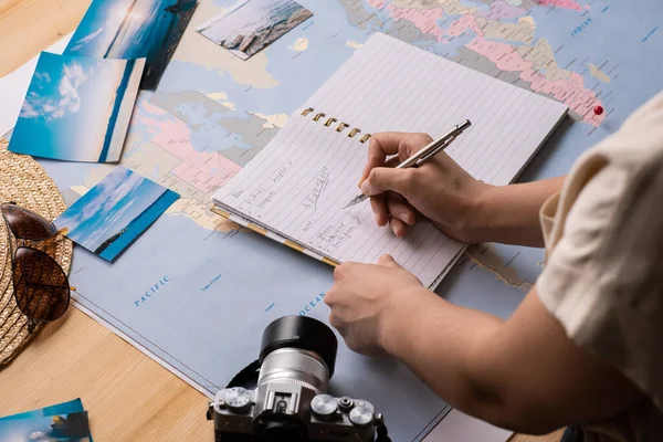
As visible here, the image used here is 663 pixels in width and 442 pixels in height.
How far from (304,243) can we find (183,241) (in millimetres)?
159

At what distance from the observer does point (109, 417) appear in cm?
82

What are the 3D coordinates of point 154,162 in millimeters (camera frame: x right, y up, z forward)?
(-249, 81, 1060)

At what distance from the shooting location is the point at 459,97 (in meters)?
1.10

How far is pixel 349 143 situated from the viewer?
41.3 inches

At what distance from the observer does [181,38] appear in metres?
1.23

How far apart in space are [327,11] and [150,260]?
0.55m

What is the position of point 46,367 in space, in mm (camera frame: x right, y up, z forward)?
(-326, -167, 864)

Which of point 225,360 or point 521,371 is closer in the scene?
point 521,371

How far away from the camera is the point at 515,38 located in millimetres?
1202

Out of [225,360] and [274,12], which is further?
[274,12]

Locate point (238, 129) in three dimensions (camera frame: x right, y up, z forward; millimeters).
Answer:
(-135, 132, 1096)

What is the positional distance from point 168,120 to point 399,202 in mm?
379

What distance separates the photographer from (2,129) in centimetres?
110

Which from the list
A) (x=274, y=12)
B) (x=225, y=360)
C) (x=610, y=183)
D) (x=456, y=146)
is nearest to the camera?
(x=610, y=183)

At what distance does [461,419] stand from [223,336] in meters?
0.28

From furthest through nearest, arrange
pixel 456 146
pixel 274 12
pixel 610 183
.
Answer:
pixel 274 12 > pixel 456 146 > pixel 610 183

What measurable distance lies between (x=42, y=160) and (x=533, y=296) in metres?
0.76

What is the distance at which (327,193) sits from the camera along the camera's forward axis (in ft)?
3.26

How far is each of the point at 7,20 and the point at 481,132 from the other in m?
0.83

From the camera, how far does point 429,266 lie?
3.01 feet

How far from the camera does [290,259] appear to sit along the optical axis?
3.12ft

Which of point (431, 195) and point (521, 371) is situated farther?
point (431, 195)
